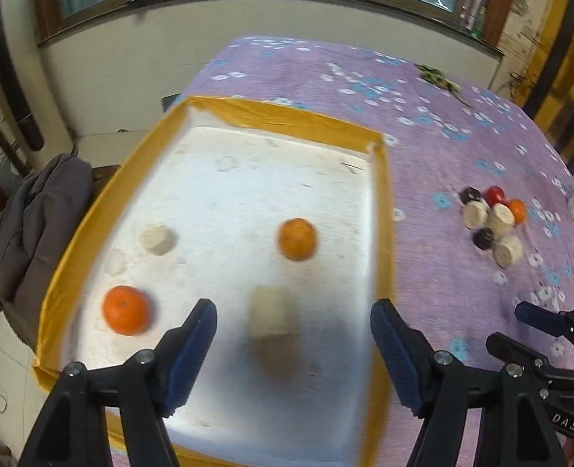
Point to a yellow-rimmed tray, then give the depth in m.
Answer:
(284, 111), 0.268 m

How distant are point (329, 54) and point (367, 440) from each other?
24.40 inches

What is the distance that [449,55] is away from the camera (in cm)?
94.7

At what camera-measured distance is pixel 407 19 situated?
2.781 feet

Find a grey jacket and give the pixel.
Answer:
(35, 227)

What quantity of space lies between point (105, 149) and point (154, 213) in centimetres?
162.9

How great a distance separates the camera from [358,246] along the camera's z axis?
0.741 ft

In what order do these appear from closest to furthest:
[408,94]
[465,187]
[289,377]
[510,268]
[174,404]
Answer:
[174,404], [289,377], [510,268], [465,187], [408,94]

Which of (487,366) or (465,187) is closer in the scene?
(487,366)

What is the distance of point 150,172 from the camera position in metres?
0.237

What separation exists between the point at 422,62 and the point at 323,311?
54.99 inches

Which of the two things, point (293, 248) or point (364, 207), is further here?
point (364, 207)

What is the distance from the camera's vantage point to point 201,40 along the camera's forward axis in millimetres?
1005

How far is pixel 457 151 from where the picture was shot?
12.89 inches

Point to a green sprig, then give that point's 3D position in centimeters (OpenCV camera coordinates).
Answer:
(441,79), at (35.4, -35.6, 46.8)

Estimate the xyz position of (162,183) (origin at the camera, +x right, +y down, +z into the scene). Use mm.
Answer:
(-122, -49, 239)

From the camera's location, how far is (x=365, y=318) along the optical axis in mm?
190

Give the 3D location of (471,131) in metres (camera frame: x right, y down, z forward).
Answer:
(0.335, -0.185, 0.376)

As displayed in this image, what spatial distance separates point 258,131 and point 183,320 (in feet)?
0.706

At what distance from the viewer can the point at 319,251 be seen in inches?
8.62
